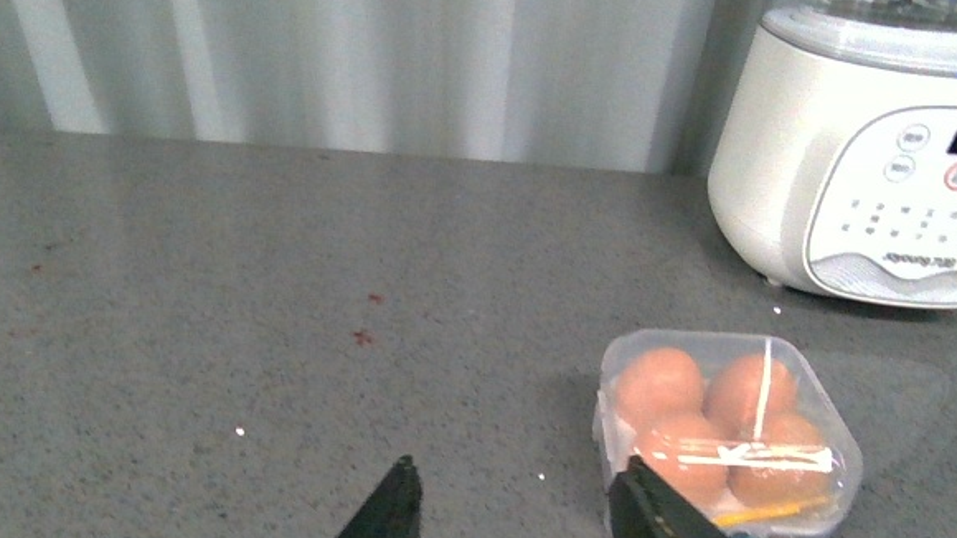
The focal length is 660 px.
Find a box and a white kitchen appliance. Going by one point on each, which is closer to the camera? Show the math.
Box: at (730, 415), depth: about 29.7 cm
White kitchen appliance: at (843, 187), depth: about 41.6 cm
Depths: 29.7 < 41.6
Closer: box
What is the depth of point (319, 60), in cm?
65.5
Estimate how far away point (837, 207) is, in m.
0.423
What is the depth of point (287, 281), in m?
0.475
